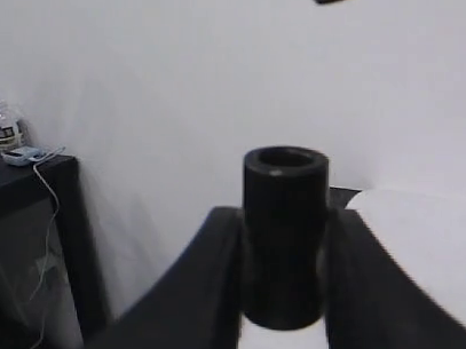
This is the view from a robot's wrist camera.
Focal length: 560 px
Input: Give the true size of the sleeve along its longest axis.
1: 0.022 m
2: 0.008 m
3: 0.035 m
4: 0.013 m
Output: 3
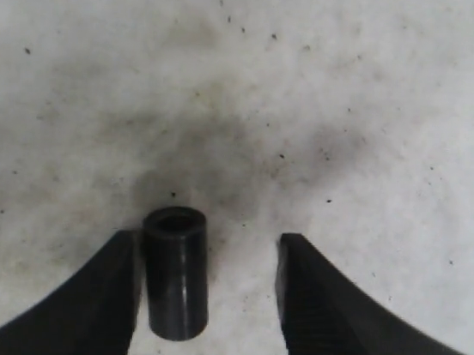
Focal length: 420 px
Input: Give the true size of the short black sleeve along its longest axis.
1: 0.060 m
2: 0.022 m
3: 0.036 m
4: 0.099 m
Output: 3
